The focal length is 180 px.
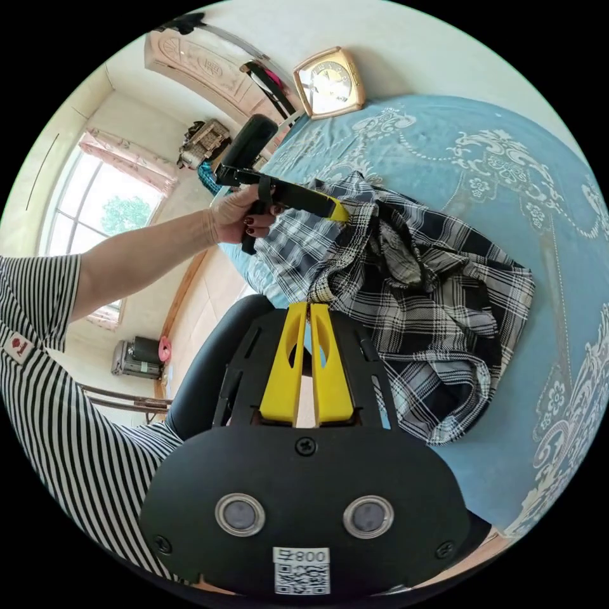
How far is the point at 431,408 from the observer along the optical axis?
4.83 inches

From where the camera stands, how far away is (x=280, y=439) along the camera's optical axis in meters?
0.046

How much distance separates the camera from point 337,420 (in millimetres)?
59

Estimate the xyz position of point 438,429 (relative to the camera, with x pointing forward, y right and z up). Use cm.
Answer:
(11.6, 12.4, -11.2)

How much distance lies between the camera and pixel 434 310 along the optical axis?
14.5 centimetres

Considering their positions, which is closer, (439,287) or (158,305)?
(439,287)

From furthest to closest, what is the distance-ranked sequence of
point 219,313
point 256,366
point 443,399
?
point 219,313
point 443,399
point 256,366

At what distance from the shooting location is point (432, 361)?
13.4 centimetres

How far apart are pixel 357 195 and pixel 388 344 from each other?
0.241 m

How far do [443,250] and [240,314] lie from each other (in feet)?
1.004

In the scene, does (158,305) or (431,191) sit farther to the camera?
(158,305)

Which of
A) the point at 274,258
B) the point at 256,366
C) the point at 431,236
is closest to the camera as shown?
the point at 256,366

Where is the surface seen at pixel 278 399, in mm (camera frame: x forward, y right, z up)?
(63, -11, -35)

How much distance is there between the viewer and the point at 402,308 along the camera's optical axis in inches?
6.54

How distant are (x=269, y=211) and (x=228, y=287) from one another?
138.8 cm

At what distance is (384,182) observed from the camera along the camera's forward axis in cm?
23.5

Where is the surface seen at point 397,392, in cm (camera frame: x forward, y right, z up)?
(14.3, 8.5, -7.7)

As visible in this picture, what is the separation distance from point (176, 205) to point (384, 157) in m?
2.412

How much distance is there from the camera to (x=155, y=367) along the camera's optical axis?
209.8cm

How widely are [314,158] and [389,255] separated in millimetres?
423

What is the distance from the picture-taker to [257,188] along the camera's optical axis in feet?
0.575

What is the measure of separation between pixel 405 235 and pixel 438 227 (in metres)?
0.045

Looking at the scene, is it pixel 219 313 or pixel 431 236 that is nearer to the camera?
pixel 431 236
